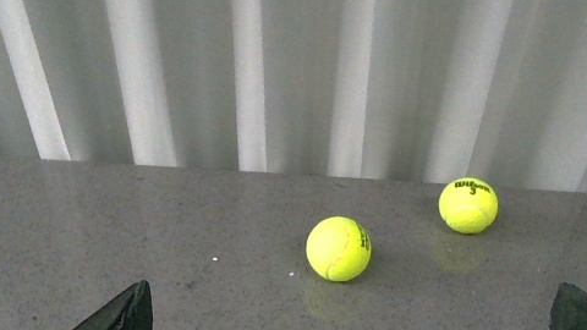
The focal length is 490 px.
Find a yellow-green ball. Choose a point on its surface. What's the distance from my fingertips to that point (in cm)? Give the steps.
Where the fingertips would meet: at (345, 303), depth ≈ 10.2 cm
Yellow-green ball: at (467, 199), depth ≈ 57.5 cm
Ahead = object depth − fingertip depth = 57.5 − 10.2 = 47.3 cm
Right of the fingertips ≈ 18.6 cm
Down from the fingertips ≈ -2.2 cm
Distance = √(ahead² + right² + down²) = √(47.3² + 18.6² + (-2.2)²) = 50.9 cm
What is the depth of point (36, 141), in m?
0.714
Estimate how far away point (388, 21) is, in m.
0.591
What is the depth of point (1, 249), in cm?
52.8
